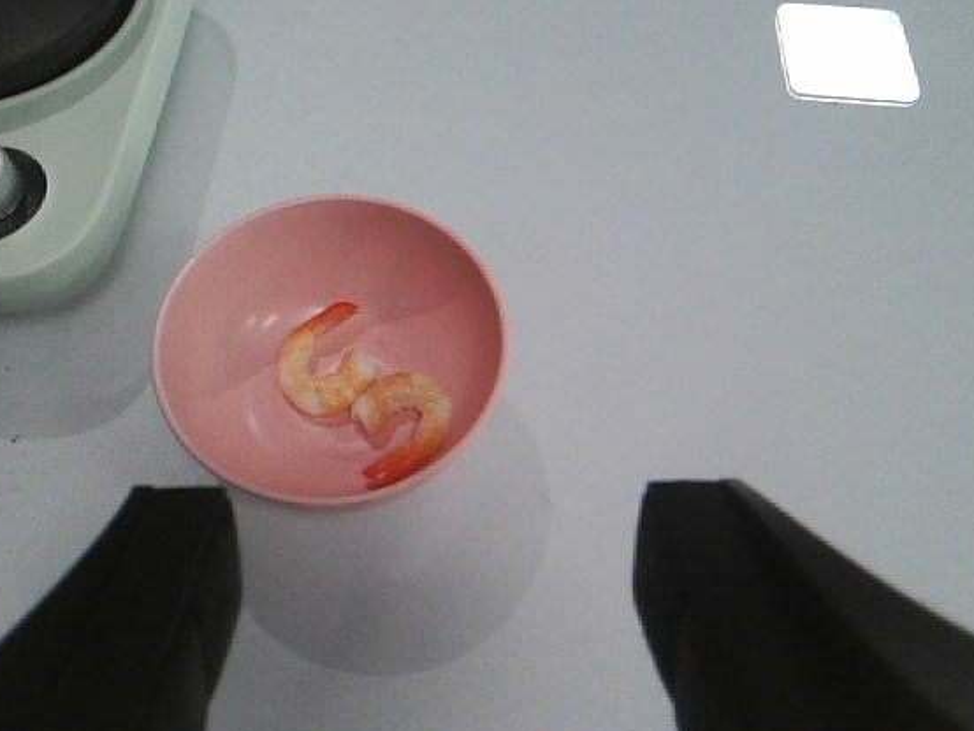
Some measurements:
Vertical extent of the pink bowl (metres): 0.058
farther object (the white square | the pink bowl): white square
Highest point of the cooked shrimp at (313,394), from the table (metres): 0.016
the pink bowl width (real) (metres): 0.134
